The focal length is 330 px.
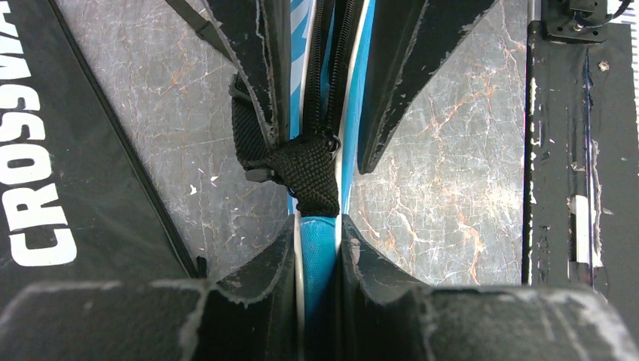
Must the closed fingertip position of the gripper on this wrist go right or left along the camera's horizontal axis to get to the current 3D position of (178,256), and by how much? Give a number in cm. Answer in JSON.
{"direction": "left", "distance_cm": 13.9}

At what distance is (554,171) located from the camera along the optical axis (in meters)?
0.348

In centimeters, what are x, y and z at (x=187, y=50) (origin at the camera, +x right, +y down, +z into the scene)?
(-16.3, -15.6, 38.5)

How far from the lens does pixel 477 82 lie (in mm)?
372

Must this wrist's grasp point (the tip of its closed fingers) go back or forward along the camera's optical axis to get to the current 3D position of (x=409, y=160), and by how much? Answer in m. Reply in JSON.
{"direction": "forward", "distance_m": 0.203}

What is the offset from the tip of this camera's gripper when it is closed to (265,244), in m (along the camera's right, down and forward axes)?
(-0.059, 0.046, 0.186)

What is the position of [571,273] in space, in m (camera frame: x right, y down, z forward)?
(0.248, 0.093, 0.324)

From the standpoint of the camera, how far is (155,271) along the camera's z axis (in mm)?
308

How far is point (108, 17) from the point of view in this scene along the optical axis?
39.7 centimetres

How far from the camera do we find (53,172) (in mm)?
316

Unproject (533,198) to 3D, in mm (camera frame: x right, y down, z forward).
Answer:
(221, 18, 342)

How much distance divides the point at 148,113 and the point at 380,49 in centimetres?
35.4

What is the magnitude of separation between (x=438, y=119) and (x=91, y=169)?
0.370m

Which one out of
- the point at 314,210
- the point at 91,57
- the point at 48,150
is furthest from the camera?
the point at 91,57

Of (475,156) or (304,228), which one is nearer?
(304,228)

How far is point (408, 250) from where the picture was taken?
332 mm

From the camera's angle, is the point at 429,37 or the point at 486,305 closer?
the point at 486,305

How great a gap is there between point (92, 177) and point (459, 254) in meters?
0.380

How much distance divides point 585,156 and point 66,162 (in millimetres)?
542

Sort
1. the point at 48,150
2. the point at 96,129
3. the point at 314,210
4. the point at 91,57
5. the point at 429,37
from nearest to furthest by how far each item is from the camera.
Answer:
the point at 429,37, the point at 314,210, the point at 48,150, the point at 96,129, the point at 91,57

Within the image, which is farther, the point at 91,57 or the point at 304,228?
the point at 91,57

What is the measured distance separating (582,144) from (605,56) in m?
0.115

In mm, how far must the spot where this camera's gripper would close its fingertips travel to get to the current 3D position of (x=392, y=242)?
203

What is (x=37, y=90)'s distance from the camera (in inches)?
13.84

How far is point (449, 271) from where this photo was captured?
1.073 ft

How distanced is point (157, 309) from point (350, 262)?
2.52 inches

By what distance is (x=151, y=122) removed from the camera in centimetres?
36.6
